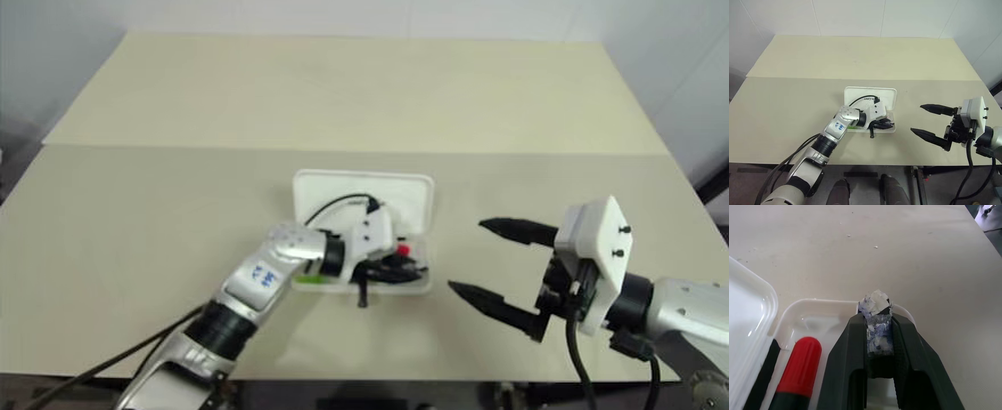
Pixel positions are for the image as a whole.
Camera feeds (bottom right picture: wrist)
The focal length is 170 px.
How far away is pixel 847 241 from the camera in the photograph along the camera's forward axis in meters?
0.219

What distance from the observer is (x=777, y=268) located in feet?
0.595

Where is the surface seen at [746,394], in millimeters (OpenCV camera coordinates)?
(-65, 47, 90)

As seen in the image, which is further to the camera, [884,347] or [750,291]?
[750,291]

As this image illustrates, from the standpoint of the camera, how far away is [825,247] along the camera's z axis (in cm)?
21.0

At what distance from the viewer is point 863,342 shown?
0.065 m

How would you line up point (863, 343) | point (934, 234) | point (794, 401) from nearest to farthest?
point (863, 343) < point (794, 401) < point (934, 234)

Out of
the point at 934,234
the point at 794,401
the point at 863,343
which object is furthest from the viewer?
the point at 934,234

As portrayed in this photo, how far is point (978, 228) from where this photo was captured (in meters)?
0.255

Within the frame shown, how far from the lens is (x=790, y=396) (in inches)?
3.57

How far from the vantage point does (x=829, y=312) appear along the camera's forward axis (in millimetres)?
134

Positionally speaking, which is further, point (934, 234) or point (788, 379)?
point (934, 234)

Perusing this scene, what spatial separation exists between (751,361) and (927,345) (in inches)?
3.88

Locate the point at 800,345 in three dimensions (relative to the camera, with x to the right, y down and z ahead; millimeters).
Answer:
(-41, 24, 107)

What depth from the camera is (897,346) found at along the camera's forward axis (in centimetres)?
7.2

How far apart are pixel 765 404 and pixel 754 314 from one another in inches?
2.27

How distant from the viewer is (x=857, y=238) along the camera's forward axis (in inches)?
8.82

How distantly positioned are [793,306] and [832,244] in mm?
118

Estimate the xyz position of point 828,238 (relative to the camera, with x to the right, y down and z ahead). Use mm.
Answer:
(-49, -93, 222)

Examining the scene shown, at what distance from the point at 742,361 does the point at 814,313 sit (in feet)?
0.180

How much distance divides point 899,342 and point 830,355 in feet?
0.092
